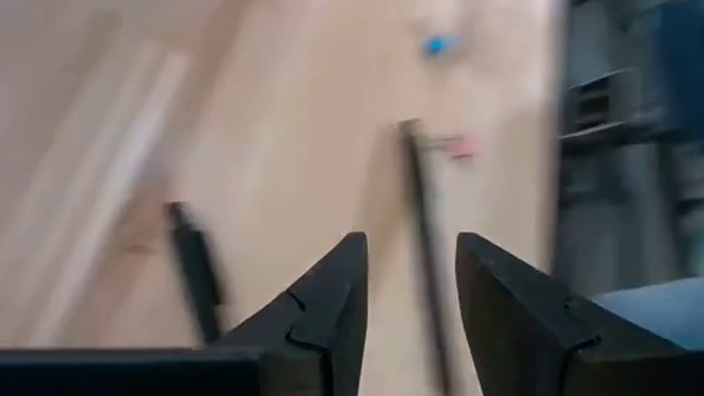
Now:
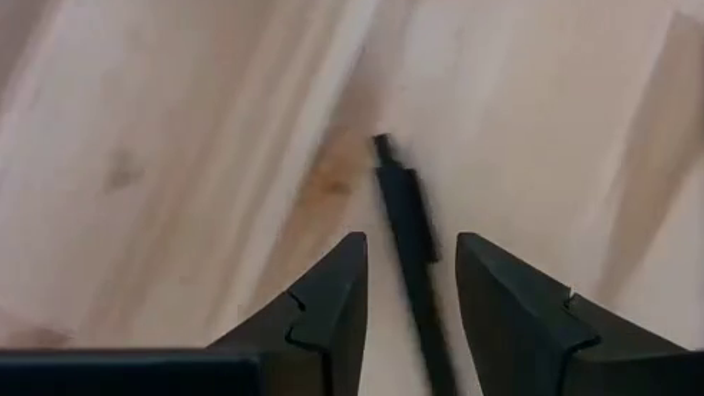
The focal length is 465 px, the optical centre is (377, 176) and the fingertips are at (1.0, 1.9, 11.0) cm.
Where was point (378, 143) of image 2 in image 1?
[173, 210]
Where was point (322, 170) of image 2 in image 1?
[122, 234]
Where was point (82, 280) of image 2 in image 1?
out of view
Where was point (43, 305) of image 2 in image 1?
out of view
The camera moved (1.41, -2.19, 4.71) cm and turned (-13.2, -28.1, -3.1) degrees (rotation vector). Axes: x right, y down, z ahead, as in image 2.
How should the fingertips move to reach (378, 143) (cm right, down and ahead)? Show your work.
In image 1: (173, 210)
Lens distortion: small
Corrected for the turn = (173, 210) rotated by (13.2, 28.1, 3.1) degrees = (414, 97)
Parallax in y = 97 - 143 = -46 px
Pixels from centre = 97 - 176 = -79 px
Depth = (focal length * move down - pixels from centre * move ahead) / parallax = (465 * (-2.19) - (-79) * 4.71) / (-46) = (-1018.35 - (-372.09)) / (-46) = -646.26 / (-46) = 14.0 cm
Right of the camera = (x - centre x) * depth / focal length = (378 - 377) * 14.0 / 465 = 0.0 cm
Down from the camera = (y - centre y) * depth / focal length = (143 - 176) * 14.0 / 465 = -1.0 cm
Offset = (right, down, depth) - fingertips = (0.0, -1.0, 14.0) - (1.0, 1.9, 11.0) = (-1.0, -2.9, 3.0) cm
Would the fingertips close on that exact spot? no
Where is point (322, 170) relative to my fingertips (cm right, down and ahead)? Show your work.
In image 1: (122, 234)
Lens distortion: small
Corrected for the turn = (122, 234) rotated by (13.2, 28.1, 3.1) degrees = (373, 117)
Parallax in y = 117 - 170 = -53 px
Pixels from centre = 117 - 176 = -59 px
Depth = (focal length * move down - pixels from centre * move ahead) / parallax = (465 * (-2.19) - (-59) * 4.71) / (-53) = (-1018.35 - (-277.89)) / (-53) = -740.46 / (-53) = 14.0 cm
Right of the camera = (x - centre x) * depth / focal length = (322 - 377) * 14.0 / 465 = -1.7 cm
Down from the camera = (y - centre y) * depth / focal length = (170 - 176) * 14.0 / 465 = -0.2 cm
Offset = (right, down, depth) - fingertips = (-1.7, -0.2, 14.0) - (1.0, 1.9, 11.0) = (-2.7, -2.1, 3.0) cm
Would the fingertips close on that exact spot? no
